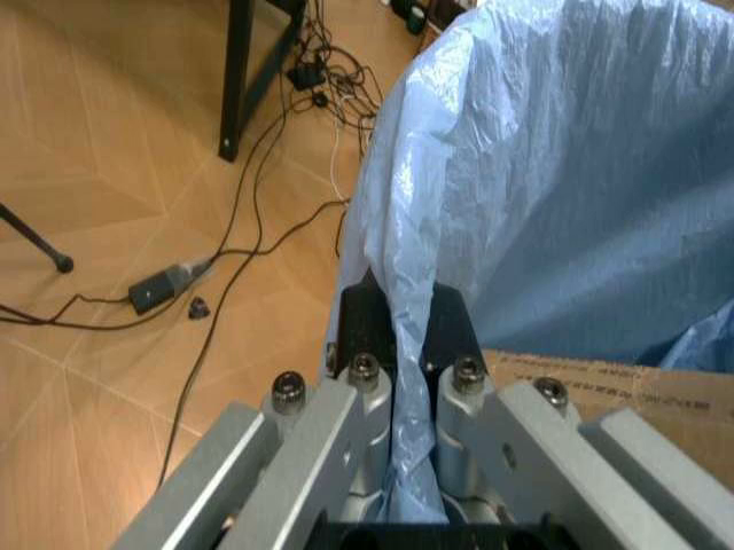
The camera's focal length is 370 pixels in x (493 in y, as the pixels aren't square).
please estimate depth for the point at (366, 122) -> 1.632 m
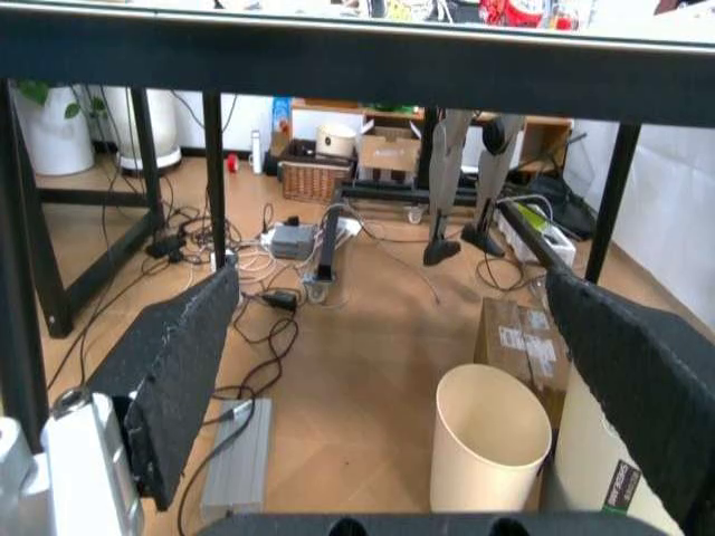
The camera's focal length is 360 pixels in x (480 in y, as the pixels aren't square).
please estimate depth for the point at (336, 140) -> 2.130 m
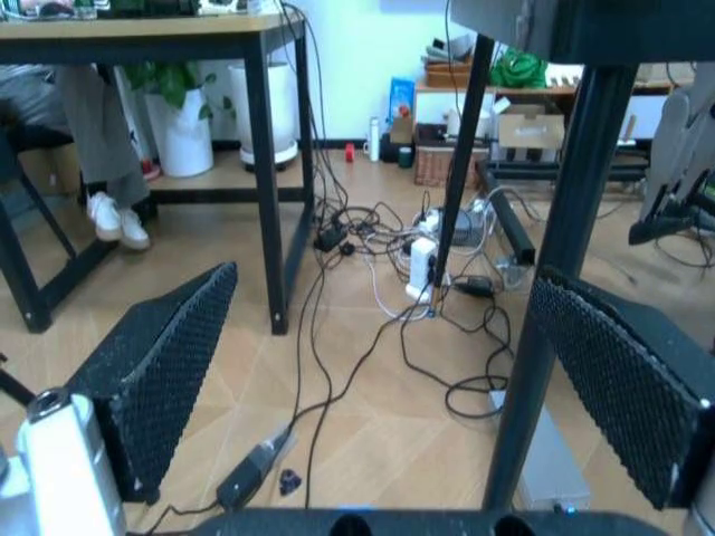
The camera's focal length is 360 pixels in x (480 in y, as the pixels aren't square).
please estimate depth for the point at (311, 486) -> 0.849 m
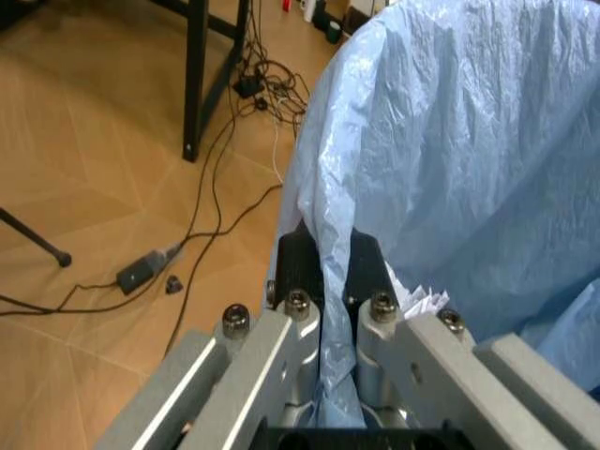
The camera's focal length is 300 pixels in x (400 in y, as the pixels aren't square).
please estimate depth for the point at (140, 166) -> 1.163 m
